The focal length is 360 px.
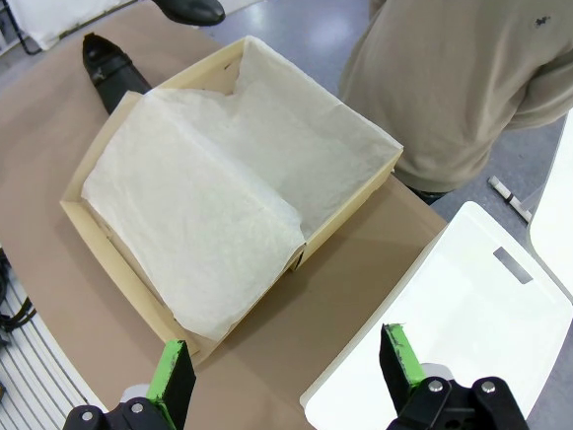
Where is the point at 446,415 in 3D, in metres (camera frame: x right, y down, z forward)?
(0.046, 0.057, 0.084)

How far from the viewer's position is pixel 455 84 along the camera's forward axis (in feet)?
1.612

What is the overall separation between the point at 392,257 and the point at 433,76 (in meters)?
0.301

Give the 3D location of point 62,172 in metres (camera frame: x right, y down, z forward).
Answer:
(-0.404, -0.079, 0.556)

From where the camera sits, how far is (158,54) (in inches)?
27.39

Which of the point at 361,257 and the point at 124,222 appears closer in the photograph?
the point at 124,222

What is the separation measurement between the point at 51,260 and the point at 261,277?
0.357 metres

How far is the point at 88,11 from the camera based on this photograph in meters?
1.982

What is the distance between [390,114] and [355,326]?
0.394 m

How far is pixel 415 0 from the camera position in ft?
1.509

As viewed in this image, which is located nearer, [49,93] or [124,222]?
[124,222]

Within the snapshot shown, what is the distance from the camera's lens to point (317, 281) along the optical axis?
0.520m

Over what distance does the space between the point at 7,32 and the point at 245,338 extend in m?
2.925

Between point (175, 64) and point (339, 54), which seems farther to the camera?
point (339, 54)

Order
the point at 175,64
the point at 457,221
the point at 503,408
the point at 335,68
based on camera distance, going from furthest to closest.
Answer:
the point at 335,68
the point at 175,64
the point at 457,221
the point at 503,408

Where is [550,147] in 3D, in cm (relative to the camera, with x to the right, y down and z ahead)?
(181.8, -47.6, 196.2)

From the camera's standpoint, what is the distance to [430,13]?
0.449 m

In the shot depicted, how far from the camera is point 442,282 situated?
529 millimetres

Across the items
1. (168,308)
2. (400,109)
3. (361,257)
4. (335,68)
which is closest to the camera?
(168,308)

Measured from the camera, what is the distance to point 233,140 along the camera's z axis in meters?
0.603

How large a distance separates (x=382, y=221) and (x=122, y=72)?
531 mm

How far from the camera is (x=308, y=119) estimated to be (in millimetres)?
589

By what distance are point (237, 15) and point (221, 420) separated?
2392 millimetres
